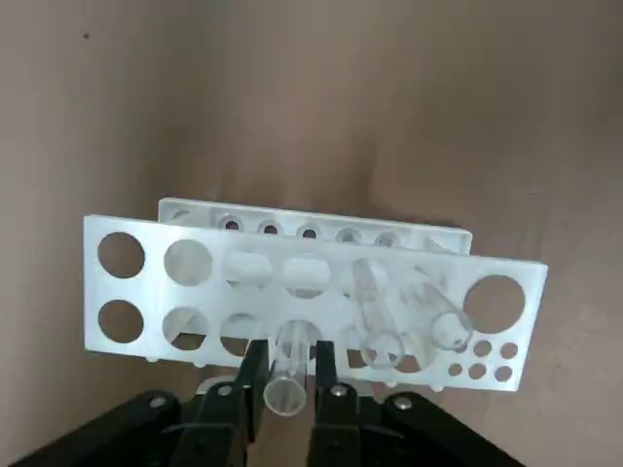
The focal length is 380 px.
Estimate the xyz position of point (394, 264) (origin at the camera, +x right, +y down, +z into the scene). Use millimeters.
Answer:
(38, 12, 176)

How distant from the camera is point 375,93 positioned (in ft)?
0.826

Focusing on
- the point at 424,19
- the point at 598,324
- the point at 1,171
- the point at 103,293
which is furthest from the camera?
the point at 598,324

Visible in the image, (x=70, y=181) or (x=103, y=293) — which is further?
(x=70, y=181)

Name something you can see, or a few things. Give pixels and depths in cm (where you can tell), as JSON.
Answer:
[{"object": "thin clear glass tube", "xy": [285, 377]}, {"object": "white perforated rack", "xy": [312, 293], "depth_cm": 17.9}]

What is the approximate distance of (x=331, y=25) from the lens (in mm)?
243

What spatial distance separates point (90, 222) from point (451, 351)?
182mm

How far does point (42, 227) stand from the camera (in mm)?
271

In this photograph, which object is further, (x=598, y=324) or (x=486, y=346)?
(x=598, y=324)

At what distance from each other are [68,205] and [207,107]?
124mm

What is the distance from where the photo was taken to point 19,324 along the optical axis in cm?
28.7

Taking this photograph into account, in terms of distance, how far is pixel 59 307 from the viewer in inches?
11.20

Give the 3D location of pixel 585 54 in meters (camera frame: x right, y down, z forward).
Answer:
(0.179, -0.121, 0.247)

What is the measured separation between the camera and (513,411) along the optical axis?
0.301 m

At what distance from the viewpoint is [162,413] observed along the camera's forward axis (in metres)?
0.100

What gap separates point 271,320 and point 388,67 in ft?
0.594

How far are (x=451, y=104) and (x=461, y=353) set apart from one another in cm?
16.3

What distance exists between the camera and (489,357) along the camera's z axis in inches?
7.34
